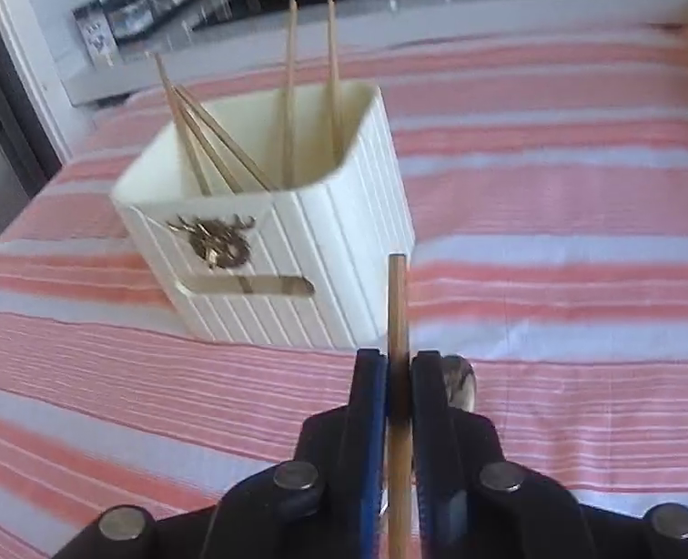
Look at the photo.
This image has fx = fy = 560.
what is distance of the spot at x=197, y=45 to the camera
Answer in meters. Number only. 0.781
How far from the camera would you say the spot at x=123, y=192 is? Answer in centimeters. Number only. 33.5
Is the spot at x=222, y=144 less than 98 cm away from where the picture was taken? Yes.
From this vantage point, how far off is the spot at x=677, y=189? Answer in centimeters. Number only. 36.7
